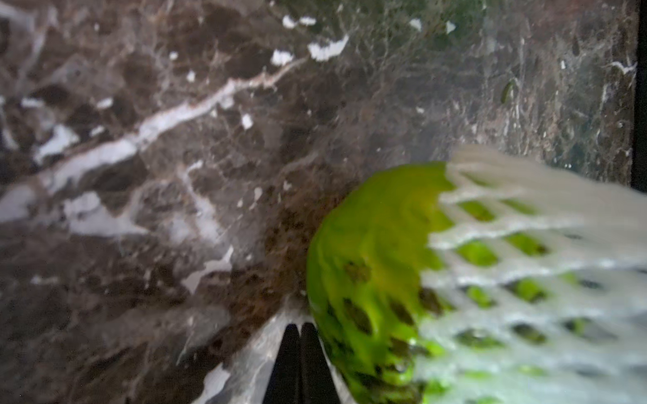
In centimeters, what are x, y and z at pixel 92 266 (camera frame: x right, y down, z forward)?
(-6.6, 1.7, 7.5)

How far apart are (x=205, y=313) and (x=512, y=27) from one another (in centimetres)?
24.1

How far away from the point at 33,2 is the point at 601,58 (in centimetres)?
41.3

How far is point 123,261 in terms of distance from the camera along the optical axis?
8.0 cm

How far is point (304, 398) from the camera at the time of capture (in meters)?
0.07

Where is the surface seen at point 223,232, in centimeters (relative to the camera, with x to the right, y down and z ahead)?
(-3.5, 1.0, 9.6)

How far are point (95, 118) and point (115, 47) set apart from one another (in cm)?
2.0

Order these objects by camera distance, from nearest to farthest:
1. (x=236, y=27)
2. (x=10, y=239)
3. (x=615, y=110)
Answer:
(x=10, y=239) < (x=236, y=27) < (x=615, y=110)

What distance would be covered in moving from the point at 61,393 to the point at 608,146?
439 millimetres

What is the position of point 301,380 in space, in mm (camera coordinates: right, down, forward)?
(-6, 42, 73)

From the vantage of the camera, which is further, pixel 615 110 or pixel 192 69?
pixel 615 110

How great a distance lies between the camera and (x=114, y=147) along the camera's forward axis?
7.5cm

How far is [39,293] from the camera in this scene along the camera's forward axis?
69 mm

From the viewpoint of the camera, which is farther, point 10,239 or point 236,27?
point 236,27

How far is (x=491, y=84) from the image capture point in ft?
0.60

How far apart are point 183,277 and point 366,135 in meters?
0.09

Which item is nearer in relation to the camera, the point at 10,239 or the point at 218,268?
the point at 10,239

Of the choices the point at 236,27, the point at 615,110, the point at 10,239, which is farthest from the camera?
the point at 615,110

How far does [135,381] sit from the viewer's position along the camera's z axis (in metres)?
0.09

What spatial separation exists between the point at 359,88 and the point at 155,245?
0.326 feet

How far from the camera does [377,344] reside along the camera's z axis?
2.70 inches

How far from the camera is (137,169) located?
3.10 inches

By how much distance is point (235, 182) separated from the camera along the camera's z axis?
0.10 metres
